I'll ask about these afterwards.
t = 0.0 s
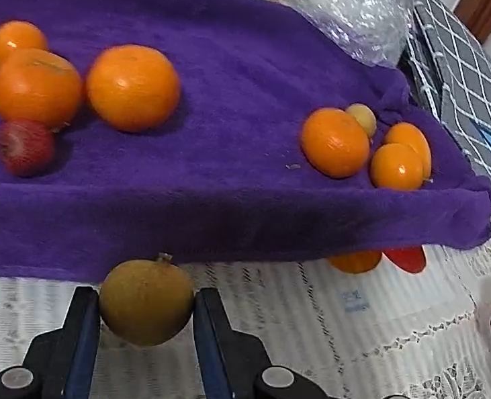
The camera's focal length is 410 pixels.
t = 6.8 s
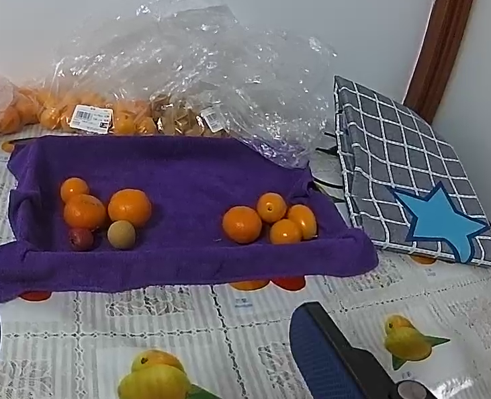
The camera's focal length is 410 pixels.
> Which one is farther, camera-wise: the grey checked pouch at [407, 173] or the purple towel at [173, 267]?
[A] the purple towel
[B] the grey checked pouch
B
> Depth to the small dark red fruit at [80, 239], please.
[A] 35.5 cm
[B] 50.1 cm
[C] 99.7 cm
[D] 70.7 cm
A
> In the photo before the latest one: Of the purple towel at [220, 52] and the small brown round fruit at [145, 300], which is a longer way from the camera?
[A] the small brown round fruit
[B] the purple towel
B
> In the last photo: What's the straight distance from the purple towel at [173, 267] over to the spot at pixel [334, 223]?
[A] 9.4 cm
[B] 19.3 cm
B
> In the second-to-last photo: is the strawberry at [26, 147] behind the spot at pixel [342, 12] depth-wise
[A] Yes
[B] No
B
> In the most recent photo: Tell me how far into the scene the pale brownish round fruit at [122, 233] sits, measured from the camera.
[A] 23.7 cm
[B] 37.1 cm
B
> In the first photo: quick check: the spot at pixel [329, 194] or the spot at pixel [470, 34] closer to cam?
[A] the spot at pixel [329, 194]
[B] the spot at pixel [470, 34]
A
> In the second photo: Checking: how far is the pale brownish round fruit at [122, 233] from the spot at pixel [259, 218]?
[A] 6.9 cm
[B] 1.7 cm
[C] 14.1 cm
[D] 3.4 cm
C
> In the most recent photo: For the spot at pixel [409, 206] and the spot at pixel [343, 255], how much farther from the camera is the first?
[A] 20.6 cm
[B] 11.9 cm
B
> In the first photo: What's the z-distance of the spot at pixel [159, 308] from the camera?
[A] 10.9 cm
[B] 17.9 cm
A
